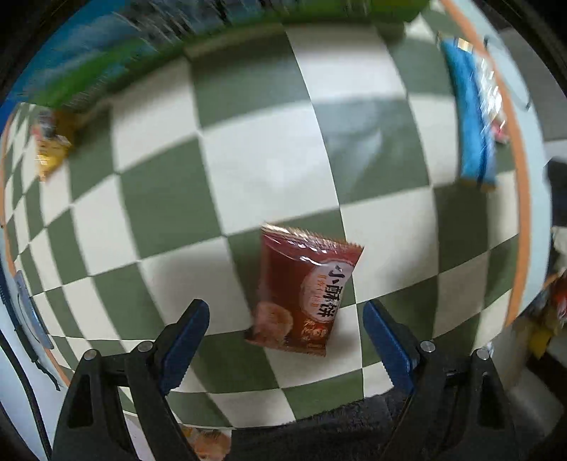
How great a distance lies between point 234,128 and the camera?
0.111 meters

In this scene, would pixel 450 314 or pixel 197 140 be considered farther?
pixel 450 314

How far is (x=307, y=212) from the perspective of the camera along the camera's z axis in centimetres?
12.2

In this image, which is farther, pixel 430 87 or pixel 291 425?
pixel 291 425

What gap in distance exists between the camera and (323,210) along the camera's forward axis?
122mm

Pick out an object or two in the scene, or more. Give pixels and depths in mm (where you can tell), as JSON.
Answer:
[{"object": "green-and-white checkered cloth", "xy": [248, 170], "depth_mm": 116}, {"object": "red biscuit packet", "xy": [301, 294], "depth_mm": 133}, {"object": "small yellow packet", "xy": [51, 149]}]

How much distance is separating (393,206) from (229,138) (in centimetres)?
10.6

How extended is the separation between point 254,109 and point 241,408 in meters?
0.240

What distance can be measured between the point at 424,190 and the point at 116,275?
0.229m

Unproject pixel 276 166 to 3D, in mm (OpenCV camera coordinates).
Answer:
(-5, -42, 116)

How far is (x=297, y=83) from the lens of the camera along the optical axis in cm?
10.5

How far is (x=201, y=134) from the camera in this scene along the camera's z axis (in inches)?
4.37

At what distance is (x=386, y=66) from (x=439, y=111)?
5.0 centimetres

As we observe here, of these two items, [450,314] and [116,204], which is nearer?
[116,204]

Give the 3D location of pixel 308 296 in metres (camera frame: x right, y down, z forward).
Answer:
(0.015, 0.035, 0.133)

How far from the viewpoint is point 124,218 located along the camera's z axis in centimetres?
12.0

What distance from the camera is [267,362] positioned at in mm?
144

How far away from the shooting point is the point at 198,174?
0.116 metres
